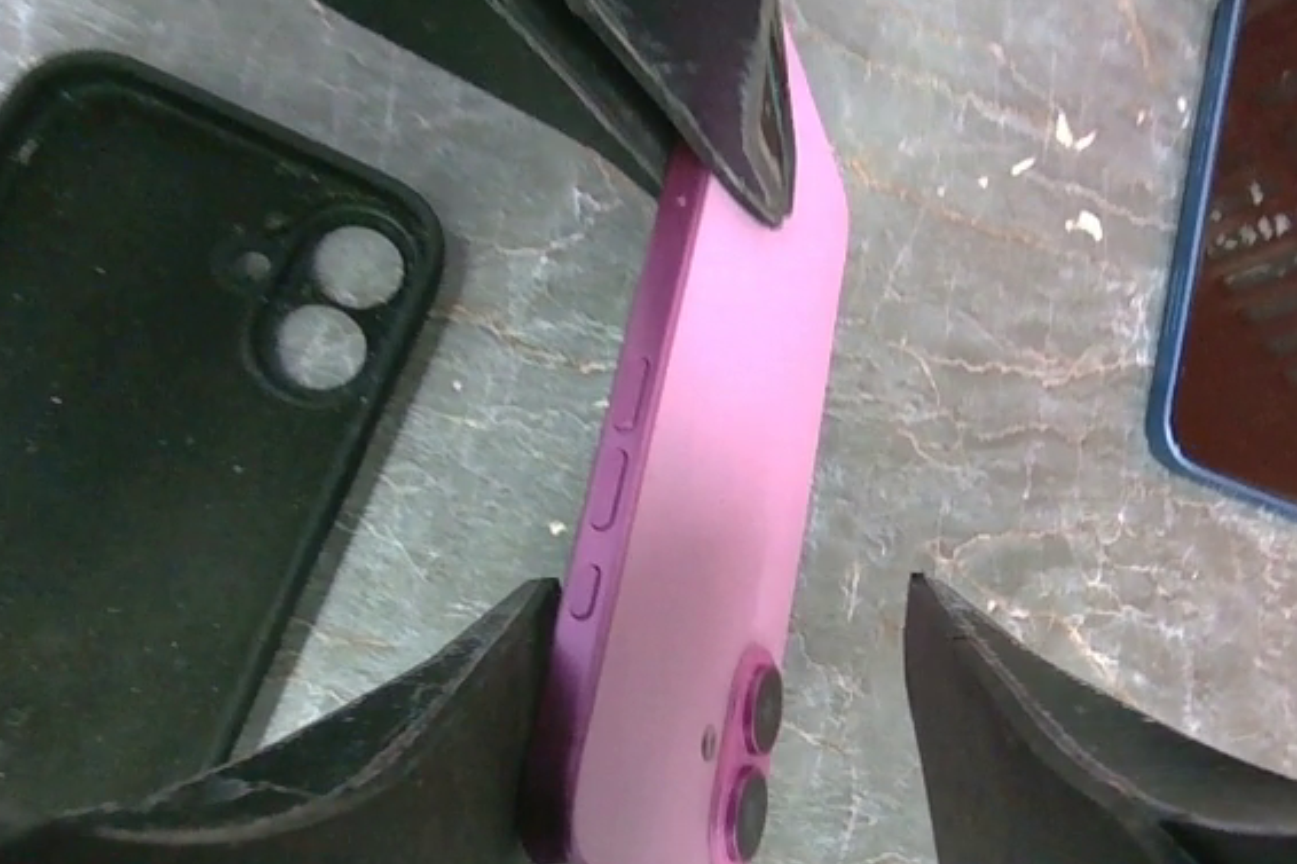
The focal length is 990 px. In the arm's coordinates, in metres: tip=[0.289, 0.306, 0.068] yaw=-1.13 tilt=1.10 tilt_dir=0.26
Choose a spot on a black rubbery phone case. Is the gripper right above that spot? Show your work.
Black rubbery phone case: pixel (67, 468)
Where the gripper would land: (723, 606)
Offset right in the picture ≈ -0.103 m
Offset up in the picture ≈ 0.025 m
Picture right, in the arm's axes = (cos(yaw), sin(yaw)) = (cos(-1.13), sin(-1.13)) = (0.427, -0.904)
Picture up, in the arm's axes = (-sin(yaw), cos(yaw)) = (0.904, 0.427)
Move = offset right × picture right + offset up × picture up = -0.103 × (0.427, -0.904) + 0.025 × (0.904, 0.427) = (-0.021, 0.104) m
New position = tip + move = (0.289, 0.306) + (-0.021, 0.104) = (0.268, 0.410) m
Length of the move = √((-0.021)² + 0.104²) = 0.106 m
Lined up (within 0.02 m)? 0.106 ≥ 0.02, so no
